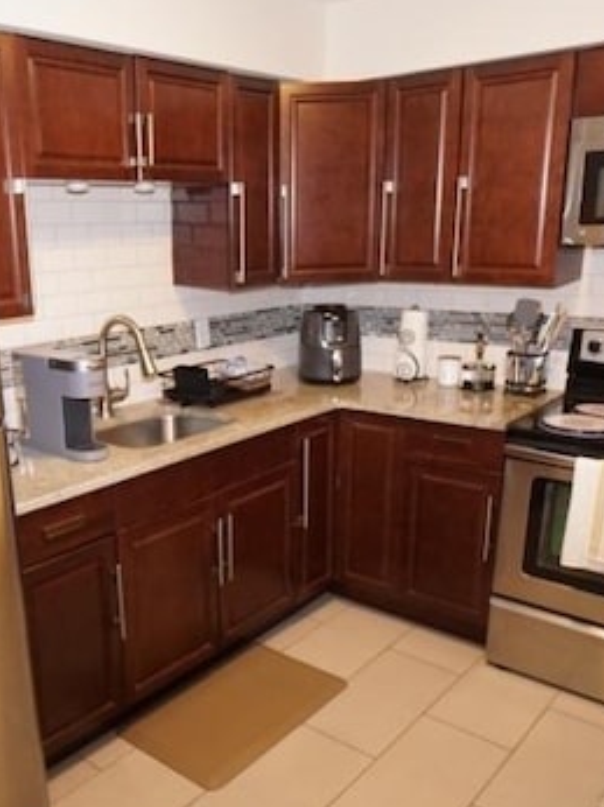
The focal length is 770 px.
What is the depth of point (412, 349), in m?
3.311
